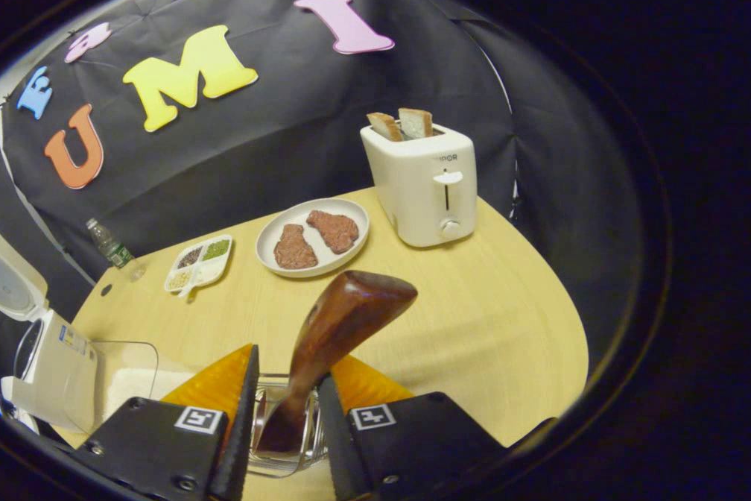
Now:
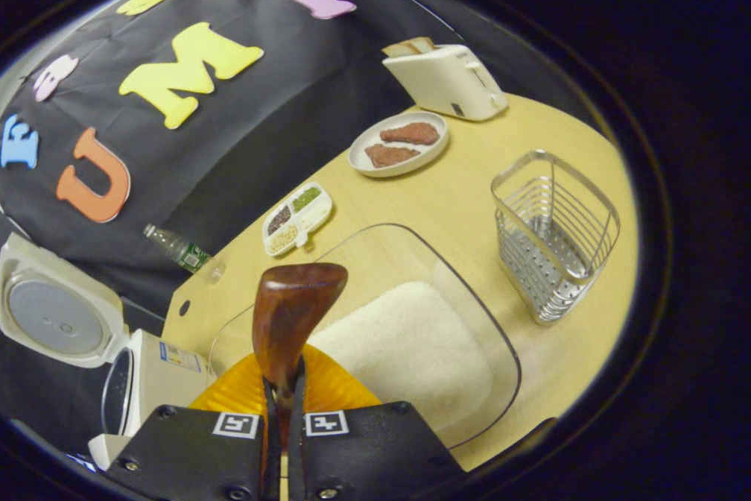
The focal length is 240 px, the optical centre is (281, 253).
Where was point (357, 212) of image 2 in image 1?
[234, 290]
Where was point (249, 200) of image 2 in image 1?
[188, 219]
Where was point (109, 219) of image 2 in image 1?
[76, 188]
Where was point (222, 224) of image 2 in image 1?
[160, 230]
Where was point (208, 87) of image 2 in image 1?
[192, 101]
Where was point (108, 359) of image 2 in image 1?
[30, 319]
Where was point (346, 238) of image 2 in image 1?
[207, 308]
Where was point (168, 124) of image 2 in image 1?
[146, 126]
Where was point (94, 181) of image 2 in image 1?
[75, 152]
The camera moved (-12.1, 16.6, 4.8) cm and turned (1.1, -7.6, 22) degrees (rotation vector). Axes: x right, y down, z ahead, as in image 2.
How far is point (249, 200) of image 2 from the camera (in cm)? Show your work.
In image 1: (188, 219)
Lens distortion: too large to triangulate
Depth by eye ≈ 67.7 cm
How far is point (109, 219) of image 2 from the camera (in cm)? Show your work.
In image 1: (76, 188)
Lens distortion: too large to triangulate
Depth by eye ≈ 67.0 cm
